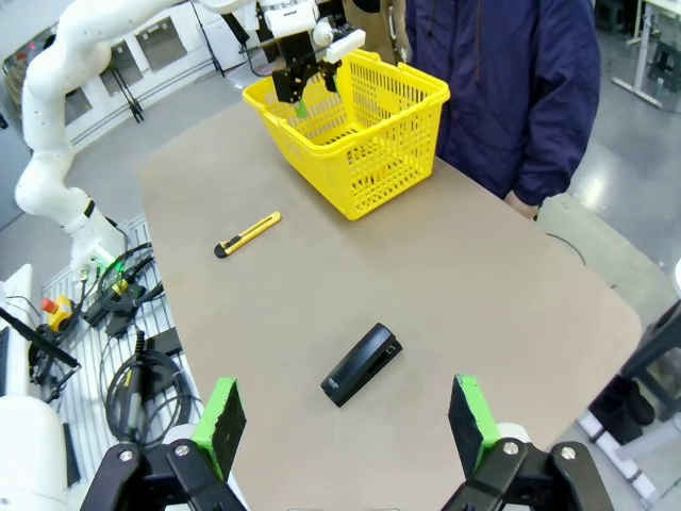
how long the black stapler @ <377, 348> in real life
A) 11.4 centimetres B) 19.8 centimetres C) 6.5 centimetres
A
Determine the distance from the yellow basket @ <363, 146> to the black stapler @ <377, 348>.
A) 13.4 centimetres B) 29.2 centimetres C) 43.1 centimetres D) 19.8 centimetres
B
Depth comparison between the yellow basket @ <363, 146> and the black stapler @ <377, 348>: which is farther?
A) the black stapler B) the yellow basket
B
